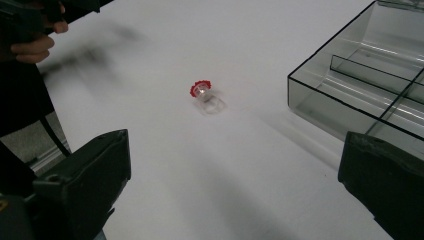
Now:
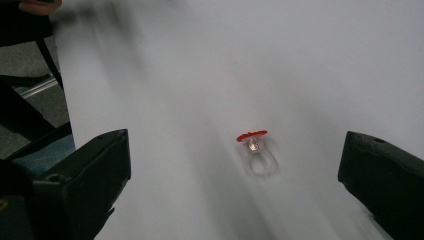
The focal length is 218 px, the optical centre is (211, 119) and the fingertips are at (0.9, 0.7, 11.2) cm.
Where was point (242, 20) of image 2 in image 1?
[186, 33]
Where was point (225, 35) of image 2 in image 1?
[175, 44]
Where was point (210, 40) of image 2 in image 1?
[165, 50]
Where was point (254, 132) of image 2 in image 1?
[199, 81]
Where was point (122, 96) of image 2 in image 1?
[104, 101]
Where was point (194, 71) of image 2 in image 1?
[156, 70]
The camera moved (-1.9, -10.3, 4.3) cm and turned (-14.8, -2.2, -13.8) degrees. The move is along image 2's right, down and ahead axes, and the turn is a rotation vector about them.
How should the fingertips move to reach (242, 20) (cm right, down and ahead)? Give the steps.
Same point in image 1: (186, 33)
Lens distortion: small
Corrected for the turn = (186, 33) rotated by (14.8, 2.2, 13.8) degrees = (223, -44)
Disparity in y = -44 - 20 = -64 px
Pixels from centre = -44 - 119 = -163 px
Depth = (focal length × move down - pixels from centre × move ahead) / disparity = (218 × (-10.3) - (-163) × 4.3) / (-64) = (-2245.4 - (-700.9)) / (-64) = -1544.5 / (-64) = 24.1 cm
Right of the camera = (x - centre x) × depth / focal length = (242 - 211) × 24.1 / 218 = 3.4 cm
Down from the camera = (y - centre y) × depth / focal length = (20 - 119) × 24.1 / 218 = -10.9 cm
Offset = (right, down, depth) - fingertips = (3.4, -10.9, 24.1) - (0.9, 0.7, 11.2) = (2.5, -11.6, 12.9) cm
Between the fingers? no
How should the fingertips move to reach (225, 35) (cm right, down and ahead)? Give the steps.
Same point in image 1: (175, 44)
Lens distortion: small
Corrected for the turn = (175, 44) rotated by (14.8, 2.2, 13.8) degrees = (208, -33)
Disparity in y = -33 - 35 = -68 px
Pixels from centre = -33 - 119 = -152 px
Depth = (focal length × move down - pixels from centre × move ahead) / disparity = (218 × (-10.3) - (-152) × 4.3) / (-68) = (-2245.4 - (-653.6)) / (-68) = -1591.8 / (-68) = 23.4 cm
Right of the camera = (x - centre x) × depth / focal length = (225 - 211) × 23.4 / 218 = 1.5 cm
Down from the camera = (y - centre y) × depth / focal length = (35 - 119) × 23.4 / 218 = -9.0 cm
Offset = (right, down, depth) - fingertips = (1.5, -9.0, 23.4) - (0.9, 0.7, 11.2) = (0.6, -9.7, 12.2) cm
Between the fingers? no
